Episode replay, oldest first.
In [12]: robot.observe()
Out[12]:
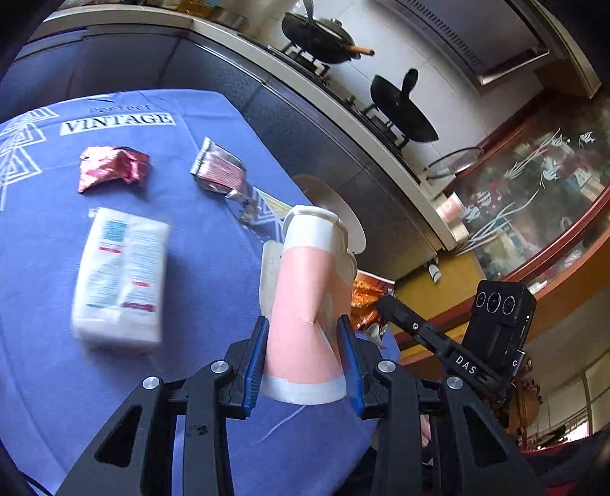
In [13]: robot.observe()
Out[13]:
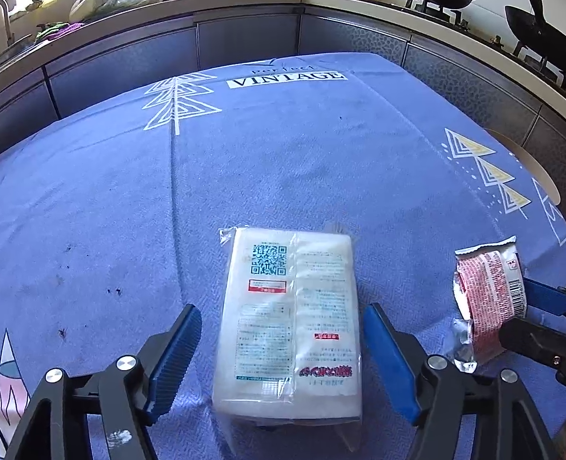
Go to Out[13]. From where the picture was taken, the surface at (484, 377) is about 6 cm away.
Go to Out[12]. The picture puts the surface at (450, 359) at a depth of 13 cm.
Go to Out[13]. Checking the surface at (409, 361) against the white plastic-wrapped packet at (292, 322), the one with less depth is the surface at (409, 361).
